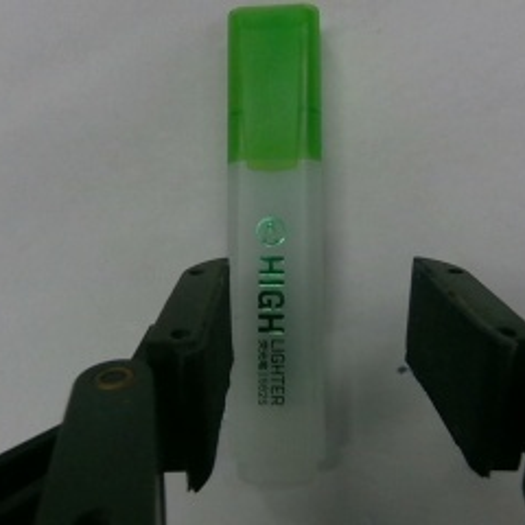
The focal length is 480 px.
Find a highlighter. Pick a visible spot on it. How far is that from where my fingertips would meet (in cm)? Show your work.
Where the fingertips would meet: pixel (322, 294), depth ~ 11.4 cm
Highlighter: pixel (274, 252), depth ~ 12.3 cm
Forward = object depth - fingertip depth = 12.3 - 11.4 = 0.9 cm
Right of the fingertips ~ -1.2 cm
Down from the fingertips ~ -1.0 cm
Straight-line distance = sqrt(forward**2 + right**2 + down**2) = sqrt(0.9**2 + (-1.2)**2 + (-1.0)**2) = 1.8 cm
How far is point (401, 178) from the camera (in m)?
0.13
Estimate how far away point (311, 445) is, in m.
0.12
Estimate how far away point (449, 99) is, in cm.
13.0
